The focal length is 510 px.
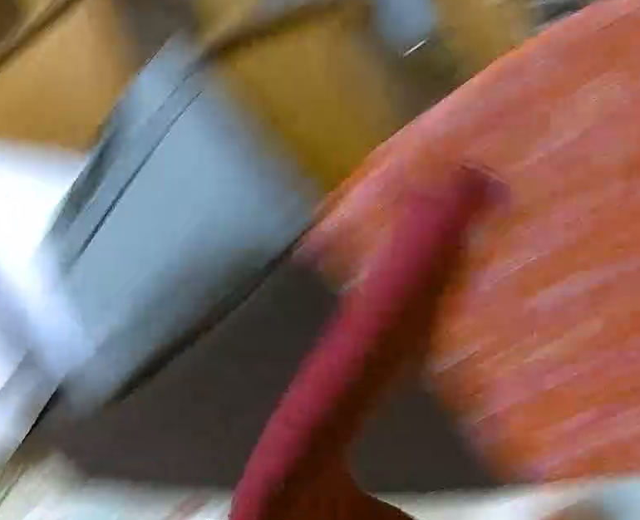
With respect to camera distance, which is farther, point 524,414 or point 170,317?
point 170,317

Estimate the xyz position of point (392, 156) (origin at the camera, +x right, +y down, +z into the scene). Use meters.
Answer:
(0.052, -0.075, 0.357)

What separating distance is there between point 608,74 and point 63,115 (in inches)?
25.57

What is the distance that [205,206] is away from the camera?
0.449m

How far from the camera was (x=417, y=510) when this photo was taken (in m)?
0.395

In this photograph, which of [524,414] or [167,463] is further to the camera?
[167,463]

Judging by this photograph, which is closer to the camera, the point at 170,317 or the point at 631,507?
the point at 631,507

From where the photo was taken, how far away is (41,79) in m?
0.649

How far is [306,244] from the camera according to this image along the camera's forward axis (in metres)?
0.403

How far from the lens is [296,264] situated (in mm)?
411

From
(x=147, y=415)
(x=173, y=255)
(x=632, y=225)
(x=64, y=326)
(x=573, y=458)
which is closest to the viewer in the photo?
(x=632, y=225)

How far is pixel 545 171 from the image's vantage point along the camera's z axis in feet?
1.051

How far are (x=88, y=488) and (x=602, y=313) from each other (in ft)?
2.027

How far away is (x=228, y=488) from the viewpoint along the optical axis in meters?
0.483

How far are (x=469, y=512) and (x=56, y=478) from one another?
575mm

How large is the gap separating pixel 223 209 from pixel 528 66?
10.82 inches

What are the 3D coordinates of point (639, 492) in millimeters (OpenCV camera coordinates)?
(263, 156, 320)

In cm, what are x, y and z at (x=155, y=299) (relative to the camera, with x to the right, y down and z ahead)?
(-16.2, 3.6, 48.9)

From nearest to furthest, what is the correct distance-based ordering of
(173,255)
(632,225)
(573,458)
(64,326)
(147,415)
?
(632,225) < (573,458) < (173,255) < (147,415) < (64,326)

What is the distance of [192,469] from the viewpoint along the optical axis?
1.650 ft

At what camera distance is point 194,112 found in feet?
1.508

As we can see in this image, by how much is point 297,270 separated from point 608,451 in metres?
0.298

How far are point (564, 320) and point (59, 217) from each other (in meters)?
0.546
